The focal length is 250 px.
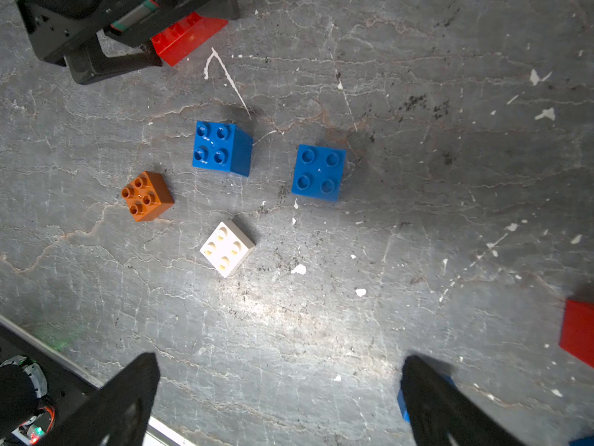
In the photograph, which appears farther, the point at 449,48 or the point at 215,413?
the point at 215,413

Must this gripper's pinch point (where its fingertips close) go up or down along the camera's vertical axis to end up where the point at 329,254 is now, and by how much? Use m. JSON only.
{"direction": "up", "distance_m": 0.027}

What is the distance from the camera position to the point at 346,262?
0.20 m

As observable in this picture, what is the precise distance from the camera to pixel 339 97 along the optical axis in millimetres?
199

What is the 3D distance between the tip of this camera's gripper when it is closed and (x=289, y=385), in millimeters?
148

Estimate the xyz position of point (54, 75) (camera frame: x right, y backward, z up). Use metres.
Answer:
(-0.249, -0.242, 0.141)

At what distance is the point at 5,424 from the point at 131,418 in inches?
11.64

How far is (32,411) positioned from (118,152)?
27.2 centimetres

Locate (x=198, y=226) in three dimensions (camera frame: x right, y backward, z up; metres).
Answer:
(-0.091, -0.225, -0.003)

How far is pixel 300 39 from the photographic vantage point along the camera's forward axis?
0.20 meters

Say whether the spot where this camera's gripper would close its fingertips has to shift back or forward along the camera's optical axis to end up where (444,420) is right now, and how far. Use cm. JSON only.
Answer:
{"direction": "back", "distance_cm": 2.1}

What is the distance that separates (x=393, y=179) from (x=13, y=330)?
438mm

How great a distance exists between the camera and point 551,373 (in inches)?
7.29

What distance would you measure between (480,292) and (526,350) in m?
0.05

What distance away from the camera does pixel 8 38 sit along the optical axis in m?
0.25

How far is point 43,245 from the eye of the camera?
25.6 cm

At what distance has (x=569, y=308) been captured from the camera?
7.04 inches

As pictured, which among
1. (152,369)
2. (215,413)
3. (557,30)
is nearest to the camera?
(152,369)

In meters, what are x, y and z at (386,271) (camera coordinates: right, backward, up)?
(0.069, -0.200, -0.035)

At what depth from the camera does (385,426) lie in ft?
0.68

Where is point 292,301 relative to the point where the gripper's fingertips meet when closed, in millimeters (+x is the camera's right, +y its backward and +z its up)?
(0, -119, -12)

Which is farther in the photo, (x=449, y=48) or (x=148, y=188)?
(x=148, y=188)

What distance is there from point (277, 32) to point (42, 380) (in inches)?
15.69

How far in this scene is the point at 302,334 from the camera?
0.21 meters

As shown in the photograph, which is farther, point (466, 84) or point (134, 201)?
point (134, 201)

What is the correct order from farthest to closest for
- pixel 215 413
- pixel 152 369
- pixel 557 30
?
pixel 215 413, pixel 557 30, pixel 152 369

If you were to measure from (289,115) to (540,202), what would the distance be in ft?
0.62
